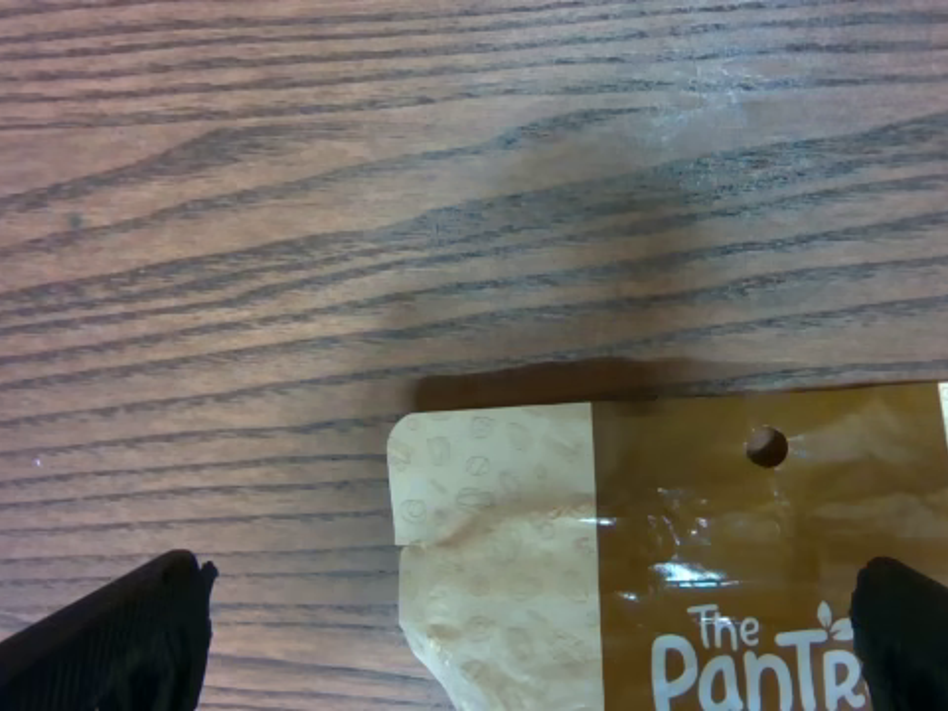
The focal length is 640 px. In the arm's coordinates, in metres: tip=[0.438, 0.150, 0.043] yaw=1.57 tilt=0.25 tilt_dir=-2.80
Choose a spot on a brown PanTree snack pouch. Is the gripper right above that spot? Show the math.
Brown PanTree snack pouch: pixel (629, 563)
Spot straight below the gripper: (560, 501)
Error right in the image ≈ 0.013 m
Error up in the image ≈ -0.010 m
Image right, in the arm's axes = (cos(yaw), sin(yaw)) = (cos(1.57), sin(1.57)) = (0.001, 1.000)
Image up, in the arm's axes = (-sin(yaw), cos(yaw)) = (-1.000, 0.001)
Move = error right × image right + error up × image up = 0.013 × (0.001, 1.000) + (-0.010) × (-1.000, 0.001) = (0.010, 0.013) m
New position = tip + move = (0.438, 0.150) + (0.010, 0.013) = (0.448, 0.163) m
Distance to move = √(0.010² + 0.013²) = 0.016 m
Lined up (within 0.02 m)? 0.016 < 0.02, so yes
